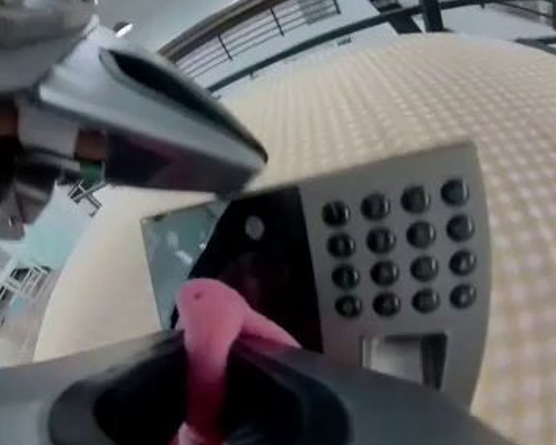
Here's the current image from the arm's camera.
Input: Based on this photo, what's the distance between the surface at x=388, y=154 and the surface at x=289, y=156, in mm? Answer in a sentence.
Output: The distance separating the surface at x=388, y=154 and the surface at x=289, y=156 is roughly 123mm.
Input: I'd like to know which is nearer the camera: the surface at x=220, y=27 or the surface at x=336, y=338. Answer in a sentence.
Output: The nearer to the camera, of the surface at x=220, y=27 and the surface at x=336, y=338, is the surface at x=336, y=338.
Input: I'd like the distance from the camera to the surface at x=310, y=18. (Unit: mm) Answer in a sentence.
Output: Relative to the camera, the surface at x=310, y=18 sits at a depth of 4907mm.
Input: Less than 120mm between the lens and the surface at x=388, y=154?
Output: no
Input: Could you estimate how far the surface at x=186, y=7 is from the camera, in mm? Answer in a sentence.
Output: The surface at x=186, y=7 sits 4136mm from the camera.
